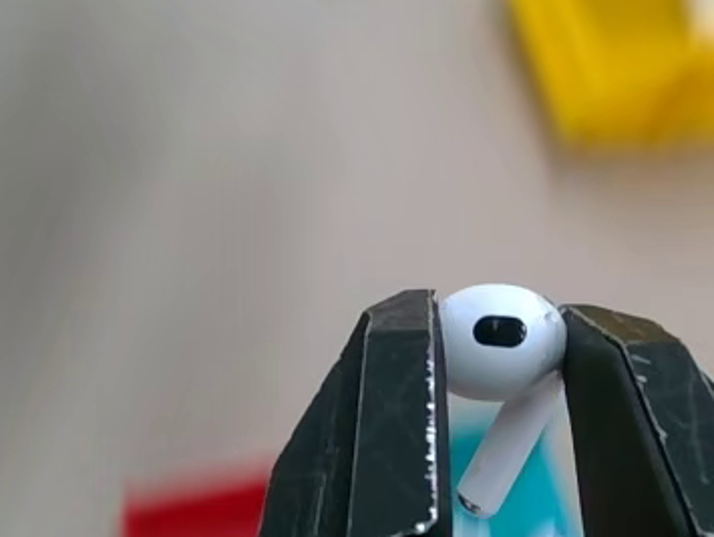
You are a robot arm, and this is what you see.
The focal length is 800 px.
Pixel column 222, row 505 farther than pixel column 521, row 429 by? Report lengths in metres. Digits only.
0.145
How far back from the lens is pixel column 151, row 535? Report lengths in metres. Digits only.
0.244
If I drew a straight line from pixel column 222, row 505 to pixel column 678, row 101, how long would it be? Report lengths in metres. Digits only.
0.243
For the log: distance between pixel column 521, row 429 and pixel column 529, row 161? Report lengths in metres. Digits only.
0.241
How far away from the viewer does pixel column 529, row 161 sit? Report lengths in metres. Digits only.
0.330
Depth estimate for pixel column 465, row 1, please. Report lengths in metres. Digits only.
0.363
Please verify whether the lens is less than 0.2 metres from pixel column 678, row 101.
No.
